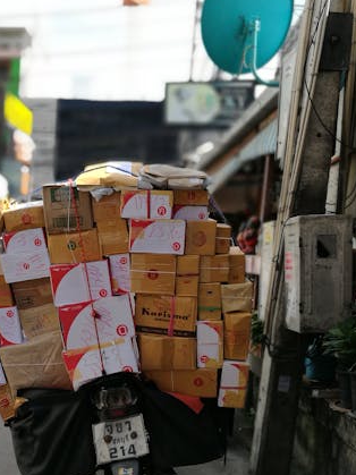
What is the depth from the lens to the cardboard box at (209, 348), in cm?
354.1
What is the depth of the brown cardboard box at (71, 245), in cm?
349.6
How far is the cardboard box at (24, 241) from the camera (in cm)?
351.4
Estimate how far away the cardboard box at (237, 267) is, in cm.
361.9
